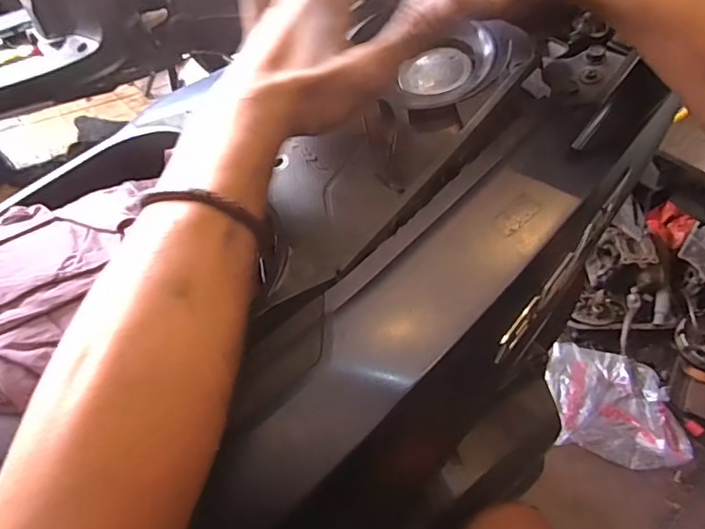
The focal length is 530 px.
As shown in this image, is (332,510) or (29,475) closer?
(29,475)

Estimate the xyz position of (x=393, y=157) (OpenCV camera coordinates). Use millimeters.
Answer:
(27, -69, 341)

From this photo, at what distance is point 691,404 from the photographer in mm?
998

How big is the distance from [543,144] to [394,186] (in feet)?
0.34

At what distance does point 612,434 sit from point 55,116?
187.2 centimetres

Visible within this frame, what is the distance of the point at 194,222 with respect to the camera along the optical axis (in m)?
0.26

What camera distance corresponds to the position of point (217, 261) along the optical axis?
0.842 ft

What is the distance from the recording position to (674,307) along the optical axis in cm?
111.3

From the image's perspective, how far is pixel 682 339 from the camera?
1.06 metres

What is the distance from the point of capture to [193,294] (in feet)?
0.80

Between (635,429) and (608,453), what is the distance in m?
0.07

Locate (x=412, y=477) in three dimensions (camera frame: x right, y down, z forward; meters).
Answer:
(0.055, 0.196, 0.475)

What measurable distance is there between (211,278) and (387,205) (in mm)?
120

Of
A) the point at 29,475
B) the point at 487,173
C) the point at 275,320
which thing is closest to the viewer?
the point at 29,475

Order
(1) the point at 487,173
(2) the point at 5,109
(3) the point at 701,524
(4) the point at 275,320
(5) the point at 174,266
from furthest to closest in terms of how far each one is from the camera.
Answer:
1. (2) the point at 5,109
2. (3) the point at 701,524
3. (1) the point at 487,173
4. (4) the point at 275,320
5. (5) the point at 174,266

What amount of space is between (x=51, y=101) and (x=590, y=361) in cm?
158.3

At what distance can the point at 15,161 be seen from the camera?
163.2 cm

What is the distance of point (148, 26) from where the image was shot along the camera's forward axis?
1.59m

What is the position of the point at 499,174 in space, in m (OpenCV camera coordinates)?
(0.094, -0.057, 0.333)

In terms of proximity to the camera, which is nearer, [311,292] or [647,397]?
[311,292]

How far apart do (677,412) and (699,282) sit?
32.8cm

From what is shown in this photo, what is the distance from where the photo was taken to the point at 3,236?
1.131 feet

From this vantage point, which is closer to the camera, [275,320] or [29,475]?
[29,475]
